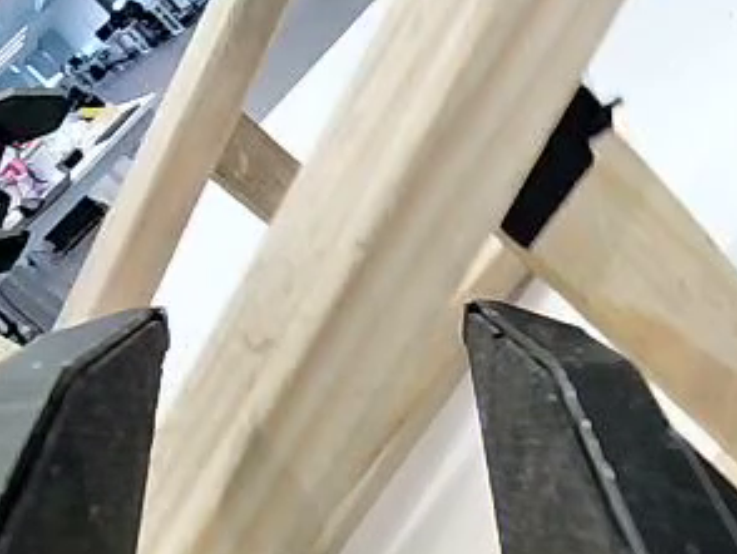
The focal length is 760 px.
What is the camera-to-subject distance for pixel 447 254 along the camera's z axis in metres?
0.113

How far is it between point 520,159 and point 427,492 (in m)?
0.195

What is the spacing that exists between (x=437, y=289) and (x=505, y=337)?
0.028 m

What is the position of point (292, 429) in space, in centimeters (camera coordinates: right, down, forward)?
(-1.1, 2.2, 10.9)

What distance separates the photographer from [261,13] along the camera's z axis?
0.227 metres

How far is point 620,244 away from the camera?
15.3cm

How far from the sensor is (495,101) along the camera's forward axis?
0.368ft

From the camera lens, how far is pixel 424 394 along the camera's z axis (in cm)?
31.4

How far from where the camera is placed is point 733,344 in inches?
6.73

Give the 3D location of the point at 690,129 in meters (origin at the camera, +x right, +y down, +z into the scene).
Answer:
(0.134, -0.062, 0.338)

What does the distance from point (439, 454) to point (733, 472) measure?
108 millimetres

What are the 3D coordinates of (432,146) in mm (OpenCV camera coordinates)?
(9, -19, 110)

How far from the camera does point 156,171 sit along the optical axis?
221 mm

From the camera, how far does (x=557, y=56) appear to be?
11.4 cm

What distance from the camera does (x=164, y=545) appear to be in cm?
10.7

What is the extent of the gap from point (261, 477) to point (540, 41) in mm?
74

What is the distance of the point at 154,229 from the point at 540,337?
16.1 cm
